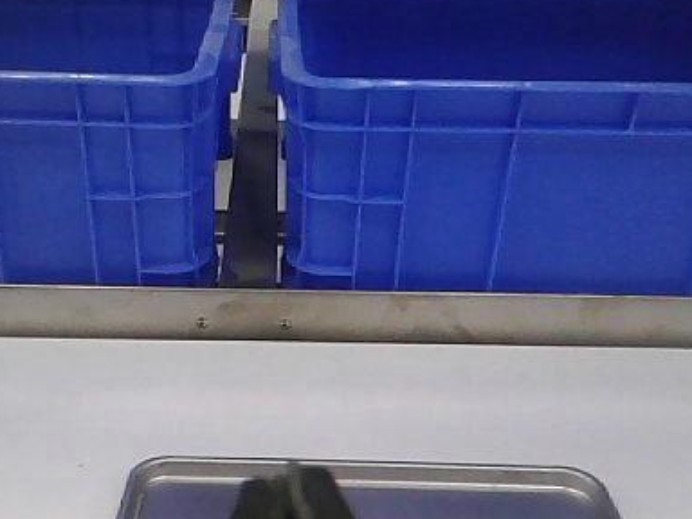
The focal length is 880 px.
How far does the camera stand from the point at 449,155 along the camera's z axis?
0.542 m

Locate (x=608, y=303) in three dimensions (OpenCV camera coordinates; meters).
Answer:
(0.169, 0.029, 0.587)

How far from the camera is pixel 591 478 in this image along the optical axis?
0.441 m

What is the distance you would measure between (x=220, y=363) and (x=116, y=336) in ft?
0.272

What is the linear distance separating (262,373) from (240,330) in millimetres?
52

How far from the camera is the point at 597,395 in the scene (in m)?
0.537

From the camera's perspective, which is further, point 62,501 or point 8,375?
point 8,375

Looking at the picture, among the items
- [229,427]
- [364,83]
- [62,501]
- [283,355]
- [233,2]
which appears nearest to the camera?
[62,501]

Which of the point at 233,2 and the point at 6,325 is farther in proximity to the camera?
the point at 233,2

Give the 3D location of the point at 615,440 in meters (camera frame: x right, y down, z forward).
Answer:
(0.147, 0.100, 0.494)

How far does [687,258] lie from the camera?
0.586 m

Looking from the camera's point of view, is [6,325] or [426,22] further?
[426,22]

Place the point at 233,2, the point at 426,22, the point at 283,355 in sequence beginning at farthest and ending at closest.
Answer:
1. the point at 426,22
2. the point at 233,2
3. the point at 283,355

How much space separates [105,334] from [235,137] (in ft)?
0.899

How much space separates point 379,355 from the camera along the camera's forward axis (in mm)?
566

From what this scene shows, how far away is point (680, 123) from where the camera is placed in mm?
537

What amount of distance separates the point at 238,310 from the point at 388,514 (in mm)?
204

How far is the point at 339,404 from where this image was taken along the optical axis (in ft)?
1.677

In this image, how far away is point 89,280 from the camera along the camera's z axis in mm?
576

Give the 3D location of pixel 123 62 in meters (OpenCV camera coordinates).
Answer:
(-0.195, -0.173, 0.771)

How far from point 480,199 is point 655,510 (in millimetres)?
210

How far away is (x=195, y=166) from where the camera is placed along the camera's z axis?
546 mm

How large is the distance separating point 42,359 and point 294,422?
0.568 feet
